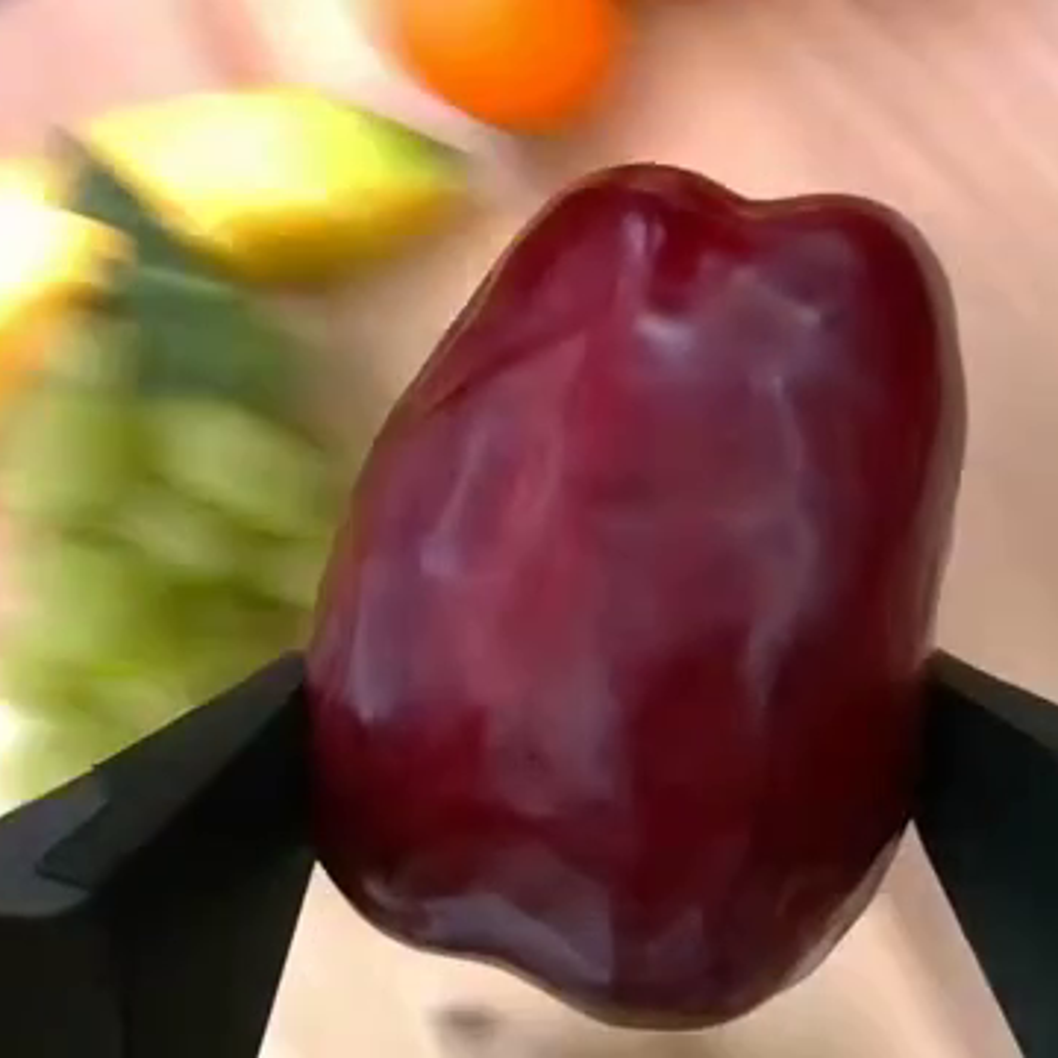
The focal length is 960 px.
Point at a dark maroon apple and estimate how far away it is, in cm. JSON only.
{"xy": [627, 598], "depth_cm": 7.4}
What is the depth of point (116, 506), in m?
0.157
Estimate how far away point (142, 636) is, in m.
0.157
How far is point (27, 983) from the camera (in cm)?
5.3
